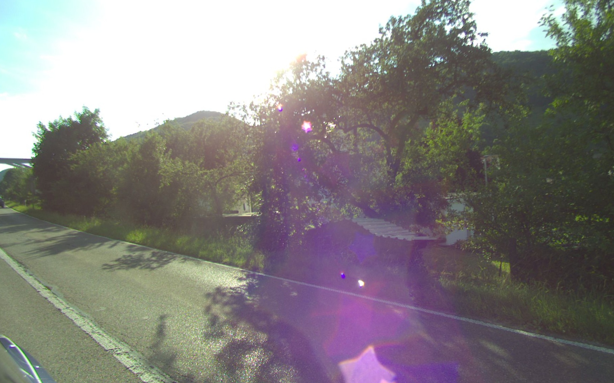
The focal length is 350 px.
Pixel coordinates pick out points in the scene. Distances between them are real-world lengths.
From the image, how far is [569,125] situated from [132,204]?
56.2 ft

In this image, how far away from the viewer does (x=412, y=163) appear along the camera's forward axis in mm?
11886

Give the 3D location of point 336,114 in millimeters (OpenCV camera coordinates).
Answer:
(838, -2134, 10043)

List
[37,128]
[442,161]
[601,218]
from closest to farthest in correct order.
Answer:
[601,218], [442,161], [37,128]

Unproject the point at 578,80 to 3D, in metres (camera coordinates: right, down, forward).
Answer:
(4.04, -1.60, 5.21)

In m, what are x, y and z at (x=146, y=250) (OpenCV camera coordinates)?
(-4.36, 1.55, 9.60)

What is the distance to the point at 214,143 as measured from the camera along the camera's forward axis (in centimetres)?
2311

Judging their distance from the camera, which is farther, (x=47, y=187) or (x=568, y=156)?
(x=47, y=187)

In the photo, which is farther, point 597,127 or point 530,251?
point 530,251

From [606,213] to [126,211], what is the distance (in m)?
17.3

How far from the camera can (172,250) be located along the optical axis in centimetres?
934

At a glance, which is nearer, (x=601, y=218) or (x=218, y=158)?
(x=601, y=218)

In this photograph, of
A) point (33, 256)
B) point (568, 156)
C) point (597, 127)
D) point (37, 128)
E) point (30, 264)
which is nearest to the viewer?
point (597, 127)

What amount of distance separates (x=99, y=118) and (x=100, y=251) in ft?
85.4

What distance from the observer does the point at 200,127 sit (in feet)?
69.5

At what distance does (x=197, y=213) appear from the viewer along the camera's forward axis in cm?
1394

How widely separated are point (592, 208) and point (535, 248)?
1193 millimetres

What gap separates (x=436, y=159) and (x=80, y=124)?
99.8 ft

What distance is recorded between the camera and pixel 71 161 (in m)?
28.0

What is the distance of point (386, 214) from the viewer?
11983 mm

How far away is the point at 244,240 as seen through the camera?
37.0 ft

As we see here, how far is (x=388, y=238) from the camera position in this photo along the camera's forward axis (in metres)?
8.37

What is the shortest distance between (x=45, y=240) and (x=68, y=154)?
22.0 metres
